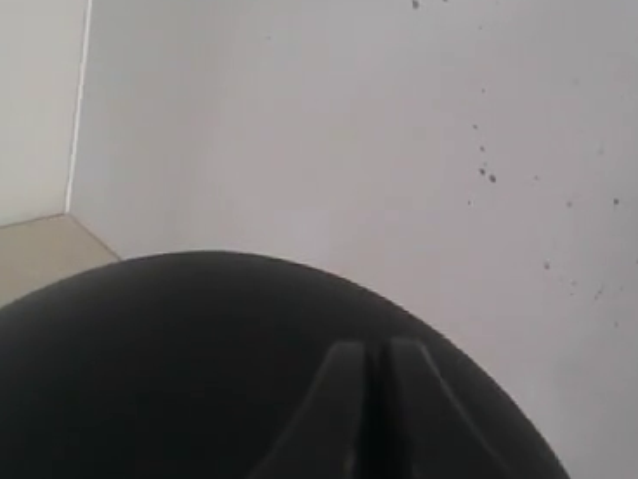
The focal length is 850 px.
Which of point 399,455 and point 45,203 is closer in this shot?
point 399,455

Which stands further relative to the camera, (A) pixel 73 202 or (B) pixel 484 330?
(A) pixel 73 202

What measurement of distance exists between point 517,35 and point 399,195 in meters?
0.164

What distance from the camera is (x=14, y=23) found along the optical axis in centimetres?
89.0

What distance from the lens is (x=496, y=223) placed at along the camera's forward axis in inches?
23.14

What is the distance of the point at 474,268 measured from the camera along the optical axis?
0.614 m

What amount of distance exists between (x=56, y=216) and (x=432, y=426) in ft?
3.423

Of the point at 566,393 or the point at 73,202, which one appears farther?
the point at 73,202

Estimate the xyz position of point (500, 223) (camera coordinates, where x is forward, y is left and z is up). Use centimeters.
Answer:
(58.5, -12.5, 1.1)

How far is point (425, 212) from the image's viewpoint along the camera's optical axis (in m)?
0.633

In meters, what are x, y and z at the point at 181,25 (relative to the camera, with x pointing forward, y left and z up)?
(0.799, 0.129, 0.200)

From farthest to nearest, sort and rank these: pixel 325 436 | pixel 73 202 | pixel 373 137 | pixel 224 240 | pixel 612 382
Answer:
1. pixel 73 202
2. pixel 224 240
3. pixel 373 137
4. pixel 612 382
5. pixel 325 436

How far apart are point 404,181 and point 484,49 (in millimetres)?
127

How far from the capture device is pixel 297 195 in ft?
2.410

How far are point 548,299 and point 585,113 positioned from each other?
5.23 inches

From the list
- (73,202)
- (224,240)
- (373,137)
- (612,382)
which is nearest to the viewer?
(612,382)

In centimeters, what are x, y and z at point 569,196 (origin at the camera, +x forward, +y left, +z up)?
(53.9, -16.1, 2.7)

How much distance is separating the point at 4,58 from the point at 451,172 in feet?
1.757

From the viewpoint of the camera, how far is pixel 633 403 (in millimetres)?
549

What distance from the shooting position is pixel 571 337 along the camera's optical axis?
0.570 m

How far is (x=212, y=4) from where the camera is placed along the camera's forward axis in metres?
0.756

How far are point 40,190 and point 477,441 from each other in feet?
3.302

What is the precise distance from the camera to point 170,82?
83.3cm
